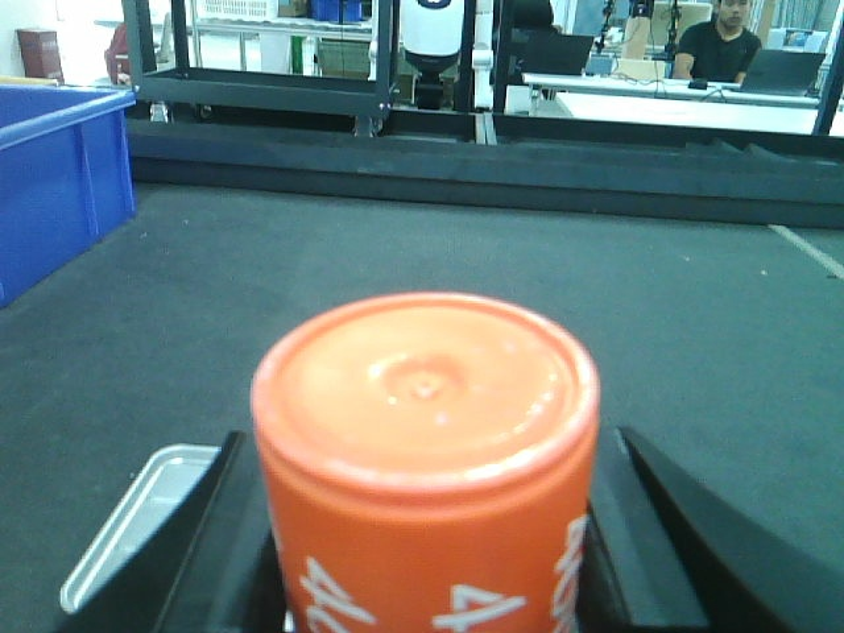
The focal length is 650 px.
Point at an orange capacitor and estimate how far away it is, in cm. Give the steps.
Position in the image: (425, 437)
Opposite edges: (260, 462), (592, 462)
Apparent size = 592 - 260 = 332 px
Physical size ≈ 3.9 cm
Distance from the camera = focal length * physical size / apparent size = 650 * 3.9 / 332 = 7.6 cm
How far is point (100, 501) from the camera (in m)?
0.435
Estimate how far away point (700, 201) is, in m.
1.031
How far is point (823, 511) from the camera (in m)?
0.460
